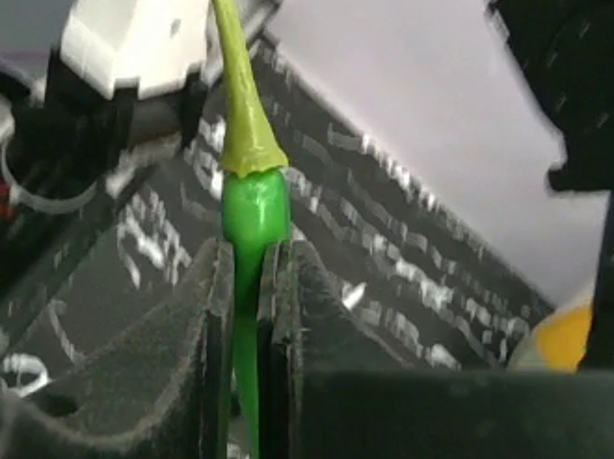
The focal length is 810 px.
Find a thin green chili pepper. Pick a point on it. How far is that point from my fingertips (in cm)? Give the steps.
Where the fingertips would meet: at (253, 253), depth: about 14.9 cm
Thin green chili pepper: at (252, 212), depth: about 13.9 cm
Ahead = object depth - fingertip depth = 13.9 - 14.9 = -1.0 cm
Right of the fingertips: about 0.0 cm
Down from the fingertips: about -0.8 cm
Distance = sqrt(ahead^2 + right^2 + down^2) = sqrt((-1.0)^2 + 0.0^2 + (-0.8)^2) = 1.3 cm
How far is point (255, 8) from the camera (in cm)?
75.4
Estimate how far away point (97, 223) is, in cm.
54.6
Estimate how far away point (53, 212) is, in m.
0.52
